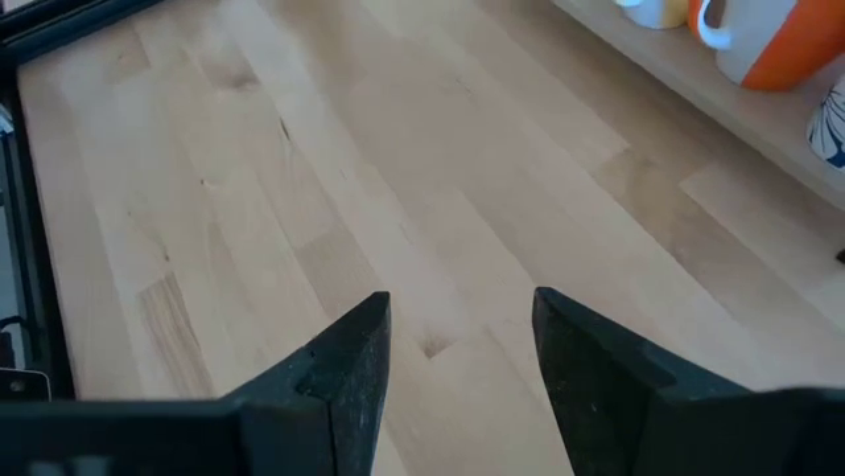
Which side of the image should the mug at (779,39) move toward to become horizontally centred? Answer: Left
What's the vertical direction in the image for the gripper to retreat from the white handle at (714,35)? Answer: Down
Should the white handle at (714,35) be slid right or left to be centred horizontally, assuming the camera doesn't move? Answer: Left
